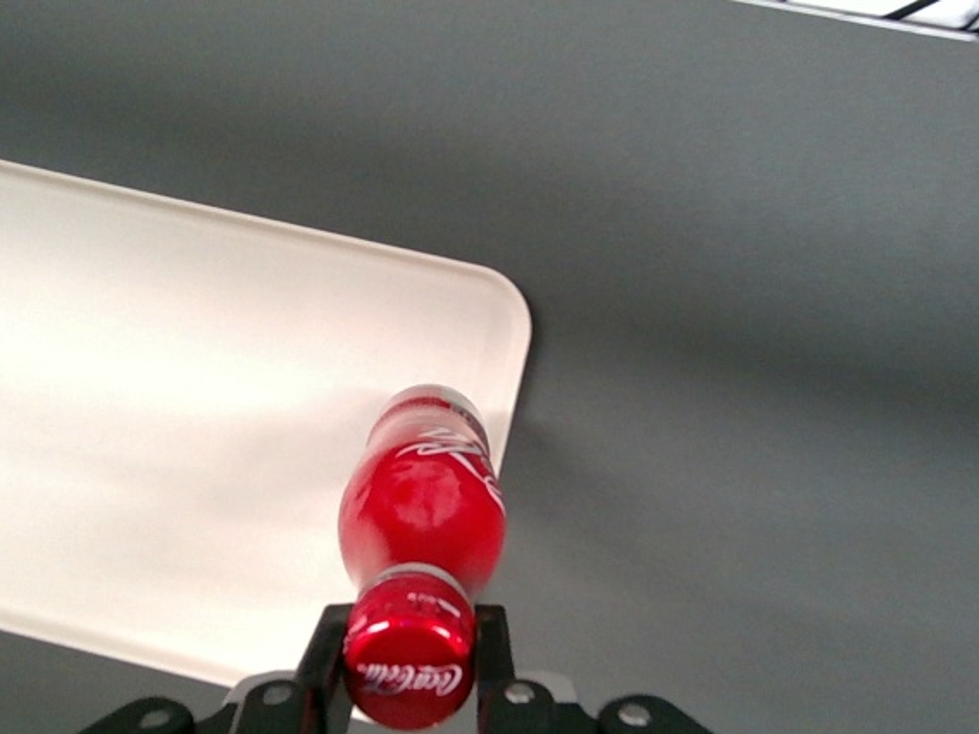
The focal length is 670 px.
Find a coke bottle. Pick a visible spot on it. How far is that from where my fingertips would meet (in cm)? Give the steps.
Where the fingertips would meet: at (405, 642), depth ≈ 15.5 cm
Coke bottle: at (423, 509), depth ≈ 17.4 cm
Ahead = object depth - fingertip depth = 17.4 - 15.5 = 1.9 cm
Right of the fingertips ≈ 0.3 cm
Down from the fingertips ≈ -2.9 cm
Straight-line distance = √(ahead² + right² + down²) = √(1.9² + 0.3² + (-2.9)²) = 3.5 cm
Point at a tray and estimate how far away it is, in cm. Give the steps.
Position in the image: (138, 383)
Opposite edges: (119, 657), (218, 210)
Size in pixels = √((218 - 119)² + (657 - 210)²) = 458 px
Physical size ≈ 26.9 cm
Depth = focal length × physical size / size in pixels = 670 × 26.9 / 458 = 39.4 cm
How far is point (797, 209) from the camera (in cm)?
36.2
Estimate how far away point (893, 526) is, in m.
0.371
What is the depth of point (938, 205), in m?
0.359
